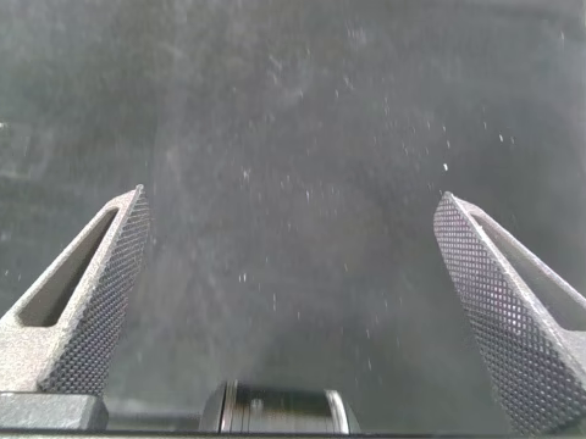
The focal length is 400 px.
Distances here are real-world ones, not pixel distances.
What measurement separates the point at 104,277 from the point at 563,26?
17.28 inches

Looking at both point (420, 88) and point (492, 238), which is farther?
point (420, 88)

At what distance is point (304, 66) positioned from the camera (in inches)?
13.22

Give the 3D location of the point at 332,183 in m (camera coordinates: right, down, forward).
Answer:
(0.031, -0.028, 0.318)

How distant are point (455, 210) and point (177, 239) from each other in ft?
0.72

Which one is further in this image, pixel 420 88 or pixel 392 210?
pixel 420 88

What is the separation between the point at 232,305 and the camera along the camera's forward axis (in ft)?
0.95

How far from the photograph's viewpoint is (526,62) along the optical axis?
35.9 centimetres

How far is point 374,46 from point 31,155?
11.69 inches

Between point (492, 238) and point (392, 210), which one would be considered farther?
point (392, 210)

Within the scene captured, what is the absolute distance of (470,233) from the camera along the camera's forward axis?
115mm

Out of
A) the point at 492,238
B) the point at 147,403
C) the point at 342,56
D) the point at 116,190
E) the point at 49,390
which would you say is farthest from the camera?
the point at 342,56

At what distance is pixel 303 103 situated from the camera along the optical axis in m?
0.33

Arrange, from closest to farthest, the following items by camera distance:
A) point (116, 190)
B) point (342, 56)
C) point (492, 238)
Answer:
point (492, 238) < point (116, 190) < point (342, 56)

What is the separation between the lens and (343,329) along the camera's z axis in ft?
0.97

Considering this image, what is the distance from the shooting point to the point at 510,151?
33.9 cm

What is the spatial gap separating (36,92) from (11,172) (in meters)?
0.07

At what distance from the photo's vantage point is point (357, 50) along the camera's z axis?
1.128ft

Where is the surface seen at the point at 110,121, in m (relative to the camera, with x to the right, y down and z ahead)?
(-0.148, -0.079, 0.310)

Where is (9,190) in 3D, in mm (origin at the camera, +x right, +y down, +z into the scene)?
(-221, -22, 290)

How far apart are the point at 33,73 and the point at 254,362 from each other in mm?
294

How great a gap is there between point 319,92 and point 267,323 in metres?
0.19

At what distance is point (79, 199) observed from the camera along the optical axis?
0.966ft
